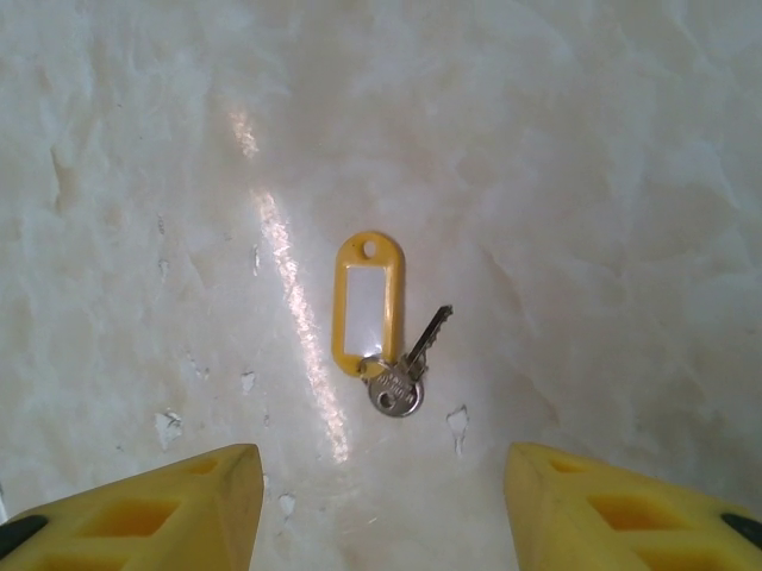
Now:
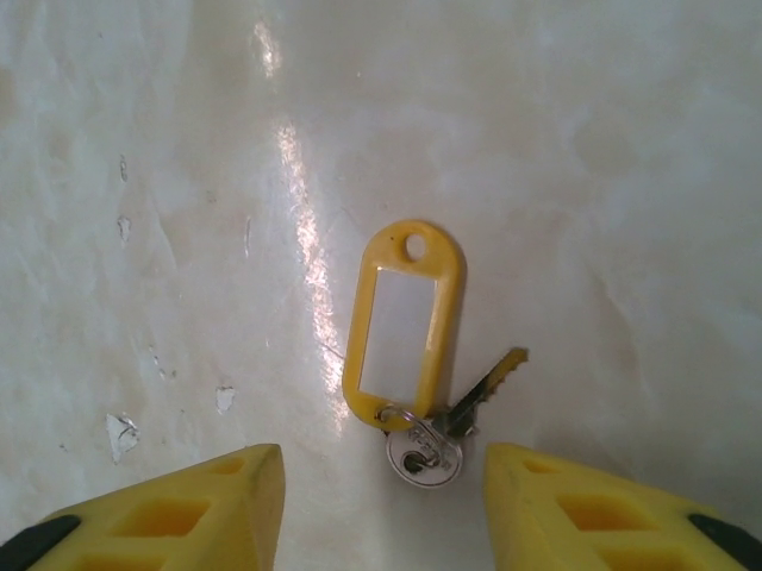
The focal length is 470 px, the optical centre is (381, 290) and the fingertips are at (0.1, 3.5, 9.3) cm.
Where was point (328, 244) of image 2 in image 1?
[311, 256]
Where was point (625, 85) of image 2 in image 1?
[482, 132]
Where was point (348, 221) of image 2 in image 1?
[323, 239]
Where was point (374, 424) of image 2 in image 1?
[357, 376]
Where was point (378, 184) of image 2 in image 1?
[340, 212]
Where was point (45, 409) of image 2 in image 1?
[104, 420]
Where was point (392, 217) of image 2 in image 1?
[352, 231]
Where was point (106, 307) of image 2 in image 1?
[152, 329]
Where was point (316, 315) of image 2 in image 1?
[309, 307]
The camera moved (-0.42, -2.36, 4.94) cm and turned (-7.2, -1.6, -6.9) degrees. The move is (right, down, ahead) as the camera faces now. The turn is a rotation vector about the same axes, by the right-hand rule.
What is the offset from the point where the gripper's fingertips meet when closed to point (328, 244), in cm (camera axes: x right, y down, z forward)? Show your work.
Same point in image 1: (311, 256)
Lens distortion: small
Corrected for the turn = (311, 256) rotated by (7.2, 1.6, 6.9) degrees = (331, 189)
Parallax in y = 189 - 244 = -55 px
Pixels from centre = 189 - 290 = -101 px
Depth = (focal length * move down - pixels from centre * move ahead) / parallax = (470 * (-2.36) - (-101) * 4.94) / (-55) = (-1109.2 - (-498.94)) / (-55) = -610.26 / (-55) = 11.1 cm
Right of the camera = (x - centre x) * depth / focal length = (328 - 381) * 11.1 / 470 = -1.3 cm
Down from the camera = (y - centre y) * depth / focal length = (244 - 290) * 11.1 / 470 = -1.1 cm
From the fingertips = (right, down, depth) - fingertips = (-1.3, -1.1, 11.1) - (0.1, 3.5, 9.3) = (-1.4, -4.6, 1.8) cm
If I closed now, would that point be between the fingertips? no
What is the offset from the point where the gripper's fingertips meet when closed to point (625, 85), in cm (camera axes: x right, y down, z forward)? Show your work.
Same point in image 1: (482, 132)
Lens distortion: small
Corrected for the turn = (482, 132) rotated by (7.2, 1.6, 6.9) degrees = (524, 77)
Parallax in x = 524 - 625 = -101 px
Pixels from centre = 524 - 381 = 143 px
Depth = (focal length * move right - pixels from centre * move ahead) / parallax = (470 * (-0.42) - 143 * 4.94) / (-101) = (-197.4 - 706.42) / (-101) = -903.82 / (-101) = 8.9 cm
Right of the camera = (x - centre x) * depth / focal length = (625 - 381) * 8.9 / 470 = 4.6 cm
Down from the camera = (y - centre y) * depth / focal length = (85 - 290) * 8.9 / 470 = -3.9 cm
From the fingertips = (right, down, depth) - fingertips = (4.6, -3.9, 8.9) - (0.1, 3.5, 9.3) = (4.5, -7.4, -0.4) cm
If I closed now, would that point be between the fingertips? no
